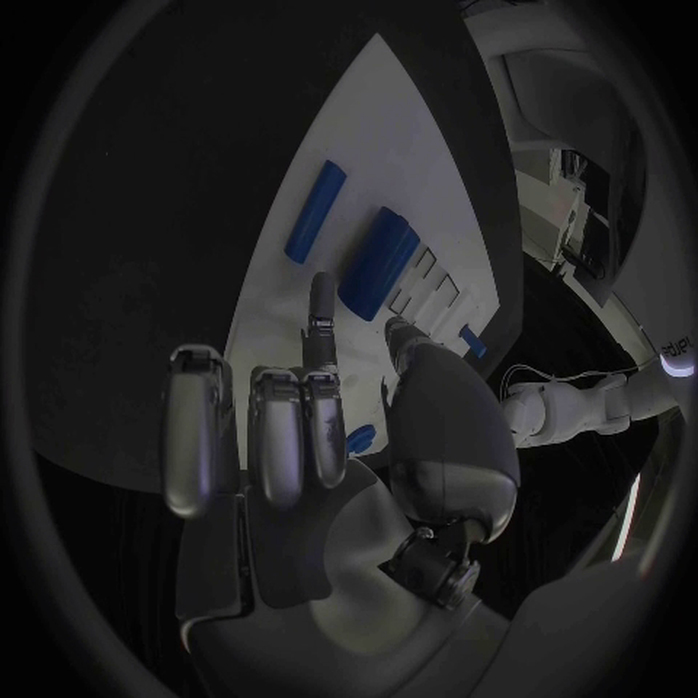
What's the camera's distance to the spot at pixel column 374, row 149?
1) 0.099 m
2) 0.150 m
1
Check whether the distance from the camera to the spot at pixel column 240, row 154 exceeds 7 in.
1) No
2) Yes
1
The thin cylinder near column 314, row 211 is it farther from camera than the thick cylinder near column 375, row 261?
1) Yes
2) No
2
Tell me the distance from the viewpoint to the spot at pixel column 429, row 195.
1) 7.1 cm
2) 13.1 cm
2
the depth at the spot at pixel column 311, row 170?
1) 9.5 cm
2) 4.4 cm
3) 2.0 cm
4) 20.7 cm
1
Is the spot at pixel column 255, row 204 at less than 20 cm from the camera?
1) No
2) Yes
2
